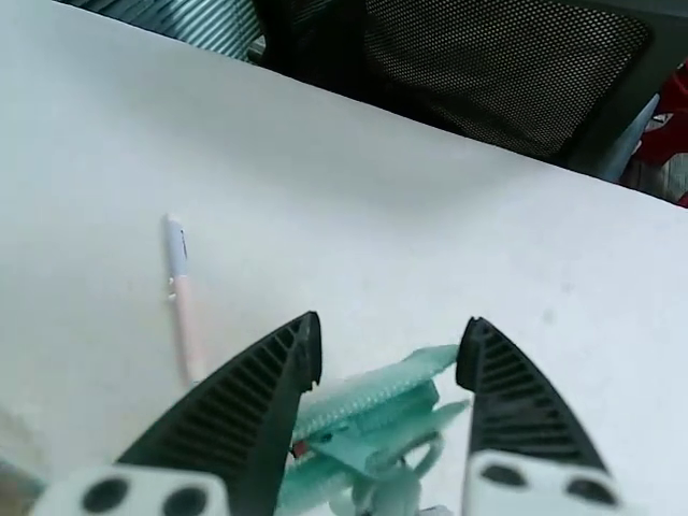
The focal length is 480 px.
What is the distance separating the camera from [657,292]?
0.327 m

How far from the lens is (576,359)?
1.002ft

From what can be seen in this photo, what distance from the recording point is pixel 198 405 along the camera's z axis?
0.096 meters

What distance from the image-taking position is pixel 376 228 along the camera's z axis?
0.339 meters

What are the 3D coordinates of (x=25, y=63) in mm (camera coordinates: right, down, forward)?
(-267, -158, 391)

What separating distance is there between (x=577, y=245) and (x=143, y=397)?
0.979 ft

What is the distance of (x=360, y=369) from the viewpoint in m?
0.297

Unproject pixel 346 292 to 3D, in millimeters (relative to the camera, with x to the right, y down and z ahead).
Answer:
(-6, 23, 317)

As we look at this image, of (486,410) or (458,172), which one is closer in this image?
(486,410)

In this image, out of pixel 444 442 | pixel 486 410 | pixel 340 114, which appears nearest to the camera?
pixel 486 410

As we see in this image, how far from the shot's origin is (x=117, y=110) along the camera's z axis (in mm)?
374

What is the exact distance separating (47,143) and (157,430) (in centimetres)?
35.2

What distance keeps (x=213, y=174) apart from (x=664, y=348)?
0.326 m

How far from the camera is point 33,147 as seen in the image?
35.8 centimetres

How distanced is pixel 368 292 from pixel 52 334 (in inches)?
7.75

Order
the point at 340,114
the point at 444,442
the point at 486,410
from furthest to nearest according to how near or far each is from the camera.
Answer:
the point at 340,114
the point at 444,442
the point at 486,410

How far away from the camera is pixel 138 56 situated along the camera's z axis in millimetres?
398

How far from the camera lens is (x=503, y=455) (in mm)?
82

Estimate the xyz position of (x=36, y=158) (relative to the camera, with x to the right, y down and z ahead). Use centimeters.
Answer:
(-23.2, -7.3, 35.3)

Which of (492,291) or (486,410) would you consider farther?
(492,291)

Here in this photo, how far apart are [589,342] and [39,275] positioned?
0.357 meters

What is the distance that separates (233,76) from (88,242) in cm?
17.1
